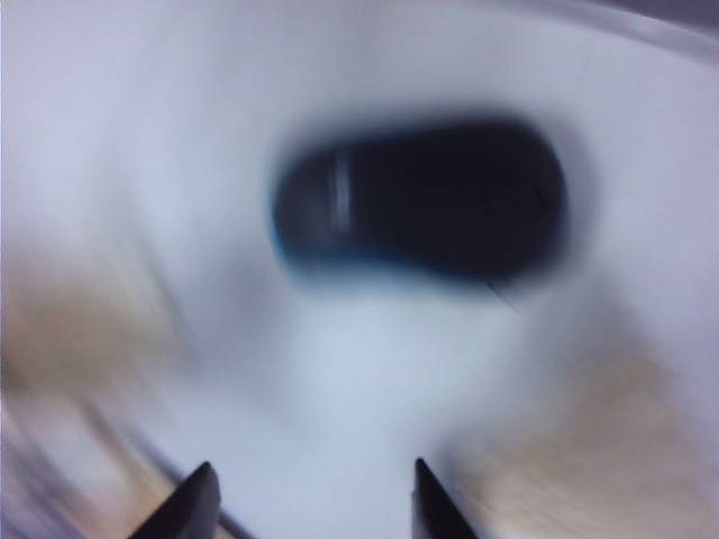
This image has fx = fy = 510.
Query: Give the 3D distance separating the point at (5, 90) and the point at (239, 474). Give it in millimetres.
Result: Somewhere around 179mm.
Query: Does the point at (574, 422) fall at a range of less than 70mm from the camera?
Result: no
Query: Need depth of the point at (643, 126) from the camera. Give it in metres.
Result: 0.167m or so.
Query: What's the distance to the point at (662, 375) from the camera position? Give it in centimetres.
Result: Maybe 16.5cm.
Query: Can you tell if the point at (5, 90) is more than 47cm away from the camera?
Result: no
